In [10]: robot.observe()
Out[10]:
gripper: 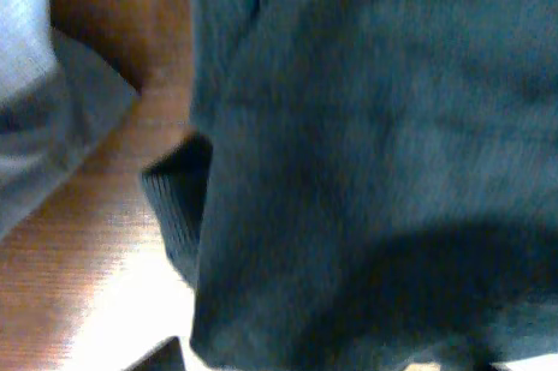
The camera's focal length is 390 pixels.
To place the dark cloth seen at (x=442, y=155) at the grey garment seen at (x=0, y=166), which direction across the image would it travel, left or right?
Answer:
left
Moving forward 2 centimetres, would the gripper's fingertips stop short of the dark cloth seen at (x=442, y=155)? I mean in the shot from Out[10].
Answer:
No
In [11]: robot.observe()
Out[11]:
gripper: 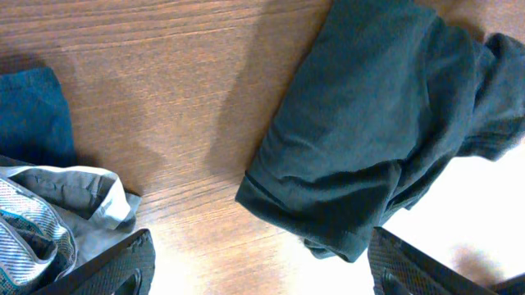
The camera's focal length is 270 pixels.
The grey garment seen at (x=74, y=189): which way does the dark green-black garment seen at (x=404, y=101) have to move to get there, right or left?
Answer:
left
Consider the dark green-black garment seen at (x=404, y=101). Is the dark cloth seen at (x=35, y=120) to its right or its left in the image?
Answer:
left
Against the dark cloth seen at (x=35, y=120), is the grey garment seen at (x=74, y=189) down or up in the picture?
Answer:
down
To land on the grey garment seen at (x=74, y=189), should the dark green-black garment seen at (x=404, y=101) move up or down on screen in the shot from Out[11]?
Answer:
down
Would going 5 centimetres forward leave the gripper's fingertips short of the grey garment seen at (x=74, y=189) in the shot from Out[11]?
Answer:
Yes
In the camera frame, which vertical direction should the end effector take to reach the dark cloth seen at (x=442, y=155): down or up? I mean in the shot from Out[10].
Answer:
up
